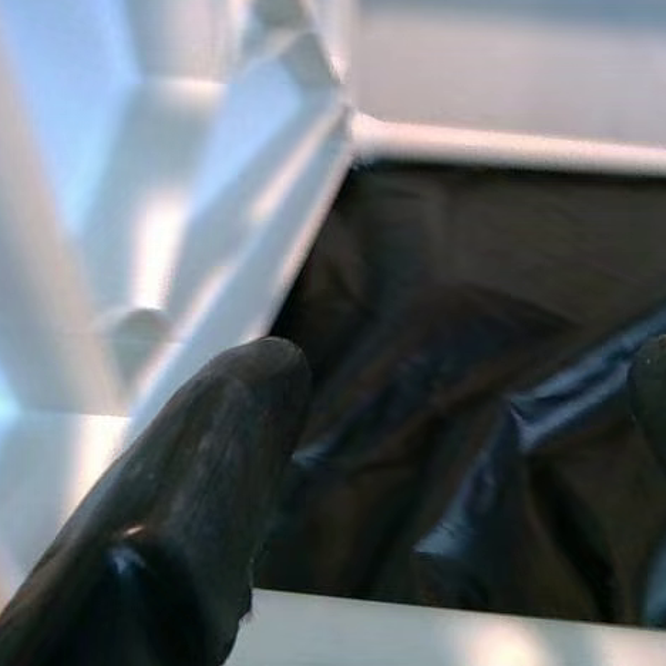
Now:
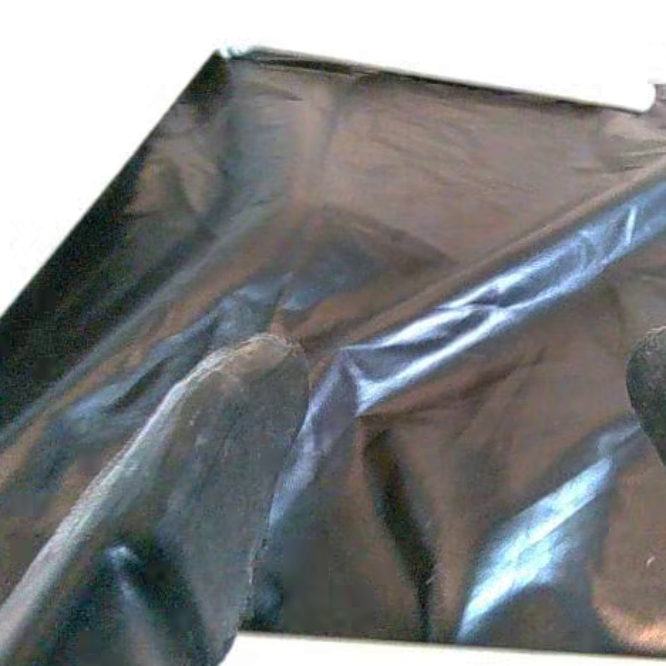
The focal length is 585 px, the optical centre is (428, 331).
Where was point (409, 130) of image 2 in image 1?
[517, 216]
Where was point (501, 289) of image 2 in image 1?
[629, 346]
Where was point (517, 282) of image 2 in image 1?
[642, 339]
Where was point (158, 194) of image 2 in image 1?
[321, 283]
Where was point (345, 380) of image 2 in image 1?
[508, 427]
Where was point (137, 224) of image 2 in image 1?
[311, 309]
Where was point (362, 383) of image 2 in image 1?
[523, 429]
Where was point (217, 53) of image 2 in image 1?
[351, 167]
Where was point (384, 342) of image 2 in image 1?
[537, 393]
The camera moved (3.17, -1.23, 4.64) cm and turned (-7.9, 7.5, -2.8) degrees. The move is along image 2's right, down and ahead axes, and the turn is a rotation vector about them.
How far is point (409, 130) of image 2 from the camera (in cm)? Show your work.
Same point in image 1: (517, 216)
Lens distortion: small
Without the rotation = (517, 216) rotated by (7.9, -7.5, 2.8) degrees = (449, 134)
Parallax in x = 449 - 409 = 40 px
Pixels from centre = 449 - 428 = 21 px
Depth = (focal length * move right - pixels from centre * move ahead) / parallax = (585 * 3.17 - 21 * 4.64) / 40 = (1854.45 - 97.44) / 40 = 1757.01 / 40 = 43.9 cm
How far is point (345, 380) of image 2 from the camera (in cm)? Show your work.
Same point in image 1: (508, 427)
Lens distortion: small
Without the rotation = (508, 427) rotated by (7.9, -7.5, 2.8) degrees = (428, 347)
Parallax in x = 428 - 345 = 83 px
Pixels from centre = 428 - 428 = 0 px
Depth = (focal length * move right - pixels from centre * move ahead) / parallax = (585 * 3.17 - 0 * 4.64) / 83 = (1854.45 - 0) / 83 = 1854.45 / 83 = 22.3 cm
